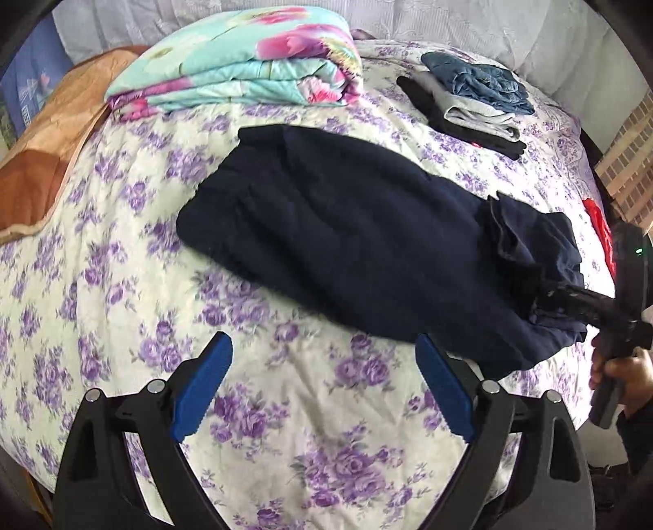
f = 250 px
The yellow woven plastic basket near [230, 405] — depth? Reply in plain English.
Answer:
I can't find the yellow woven plastic basket in this picture.
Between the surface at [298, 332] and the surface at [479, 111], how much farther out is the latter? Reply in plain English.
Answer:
The surface at [479, 111] sits 14.9 centimetres further back.
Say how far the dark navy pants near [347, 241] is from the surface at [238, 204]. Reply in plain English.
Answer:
It comes to 9.3 centimetres.
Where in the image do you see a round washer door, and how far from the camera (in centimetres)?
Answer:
I don't see the round washer door anywhere in the frame.
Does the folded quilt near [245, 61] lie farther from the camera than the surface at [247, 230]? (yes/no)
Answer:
Yes
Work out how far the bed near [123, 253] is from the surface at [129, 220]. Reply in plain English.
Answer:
approx 4.2 centimetres
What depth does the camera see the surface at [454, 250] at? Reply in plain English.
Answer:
Estimated at 23.0 centimetres.
